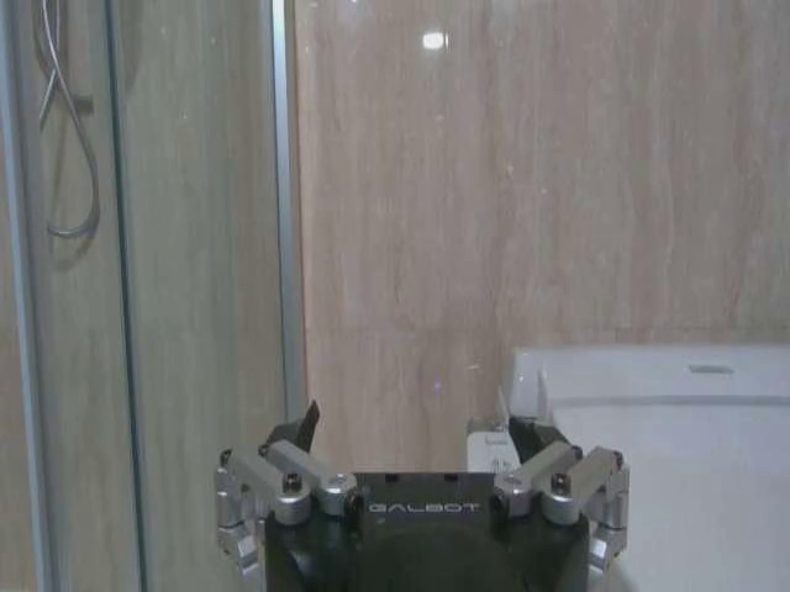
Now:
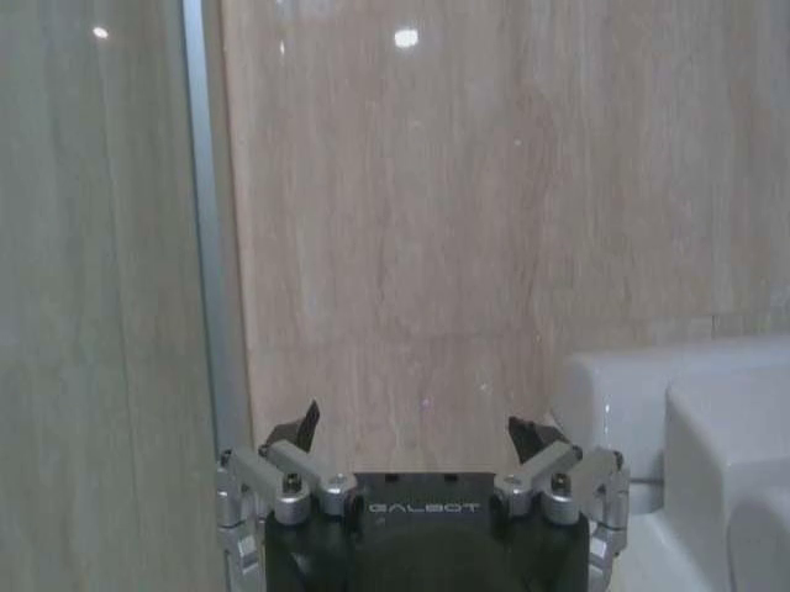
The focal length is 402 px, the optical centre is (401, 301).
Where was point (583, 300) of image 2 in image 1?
[530, 312]
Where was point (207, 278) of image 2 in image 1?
[286, 283]
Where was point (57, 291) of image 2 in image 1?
[179, 281]
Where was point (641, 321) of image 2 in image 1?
[568, 329]
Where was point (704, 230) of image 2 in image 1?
[612, 271]
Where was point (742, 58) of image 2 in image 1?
[638, 161]
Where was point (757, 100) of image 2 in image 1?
[648, 188]
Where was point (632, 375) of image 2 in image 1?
[537, 361]
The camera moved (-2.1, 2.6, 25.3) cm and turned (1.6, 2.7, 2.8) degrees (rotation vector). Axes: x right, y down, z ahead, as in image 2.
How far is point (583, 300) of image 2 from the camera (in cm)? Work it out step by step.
Same point in image 1: (530, 312)
Lens distortion: small
Without the rotation = (530, 312) rotated by (-1.6, -2.7, -2.8) degrees = (510, 317)
Shift in x = 510 − 583 = -73 px
Pixels from centre = 510 − 401 = 109 px
Depth = (focal length × move right − pixels from centre × move ahead) / shift = (402 × (-2.1) − 109 × 25.3) / (-73) = (-844.2 − 2757.7) / (-73) = -3601.9 / (-73) = 49.3 cm
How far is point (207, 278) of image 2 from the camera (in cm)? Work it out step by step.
Same point in image 1: (286, 283)
Lens distortion: small
Without the rotation = (286, 283) rotated by (-1.6, -2.7, -2.8) degrees = (265, 300)
Shift in x = 265 − 207 = 58 px
Pixels from centre = 265 − 401 = -136 px
Depth = (focal length × move right − pixels from centre × move ahead) / shift = (402 × (-2.1) − (-136) × 25.3) / 58 = (-844.2 − (-3440.8)) / 58 = 2596.6 / 58 = 44.8 cm
